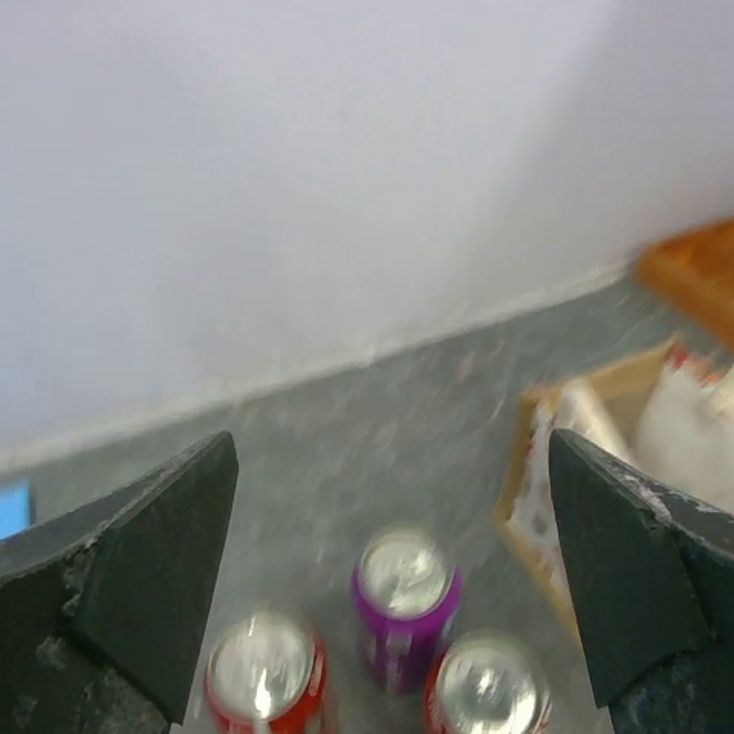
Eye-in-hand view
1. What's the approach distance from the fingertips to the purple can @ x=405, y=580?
Approximately 4.3 cm.
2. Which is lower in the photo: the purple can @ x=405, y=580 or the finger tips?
The purple can @ x=405, y=580.
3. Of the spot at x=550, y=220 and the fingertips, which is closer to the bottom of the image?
The fingertips.
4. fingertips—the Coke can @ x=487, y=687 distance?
Approximately 21.3 cm.
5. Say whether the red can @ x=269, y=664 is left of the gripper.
Yes.
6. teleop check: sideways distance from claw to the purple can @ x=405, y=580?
Right by 0.7 cm.
